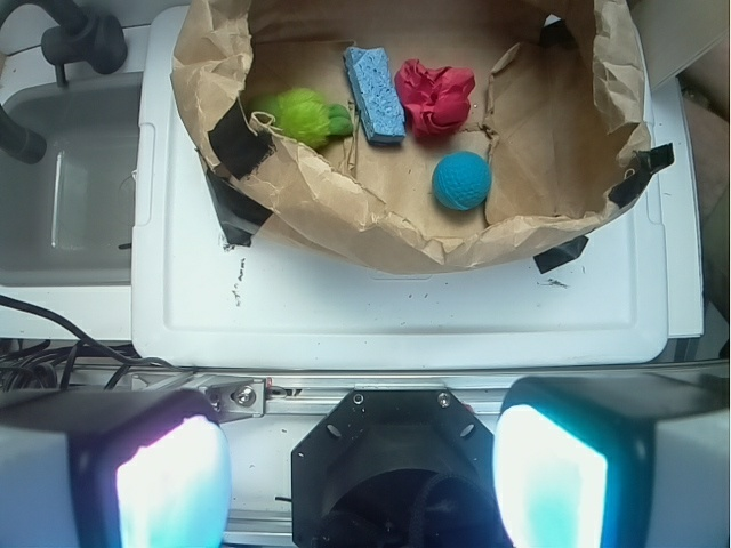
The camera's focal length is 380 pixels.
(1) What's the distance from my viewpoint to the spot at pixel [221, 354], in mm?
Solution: 280 millimetres
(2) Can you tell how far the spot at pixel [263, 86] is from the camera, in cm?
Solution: 29 centimetres
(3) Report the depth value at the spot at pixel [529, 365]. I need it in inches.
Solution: 11 inches
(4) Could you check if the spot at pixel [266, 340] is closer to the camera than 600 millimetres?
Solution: yes
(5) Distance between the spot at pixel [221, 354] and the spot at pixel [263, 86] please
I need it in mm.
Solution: 209 millimetres
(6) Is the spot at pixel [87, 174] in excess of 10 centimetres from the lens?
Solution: yes
